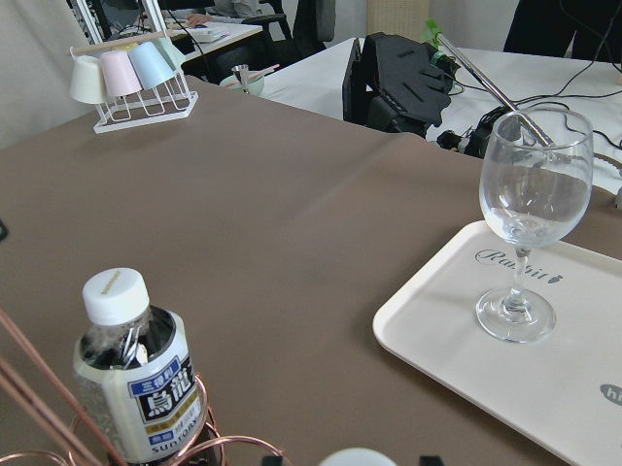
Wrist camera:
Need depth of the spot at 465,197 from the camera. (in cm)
59.5 centimeters from the camera.
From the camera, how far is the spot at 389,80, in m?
About 0.837 meters.
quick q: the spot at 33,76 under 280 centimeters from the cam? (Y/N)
Y
